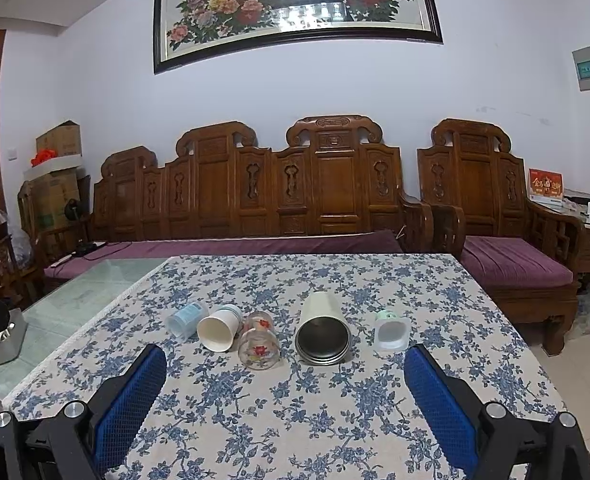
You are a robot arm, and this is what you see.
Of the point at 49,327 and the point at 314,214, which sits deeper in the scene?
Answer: the point at 314,214
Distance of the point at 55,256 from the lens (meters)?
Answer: approx. 1.49 metres
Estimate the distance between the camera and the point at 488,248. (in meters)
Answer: approx. 1.13 metres
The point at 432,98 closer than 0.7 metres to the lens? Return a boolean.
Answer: false
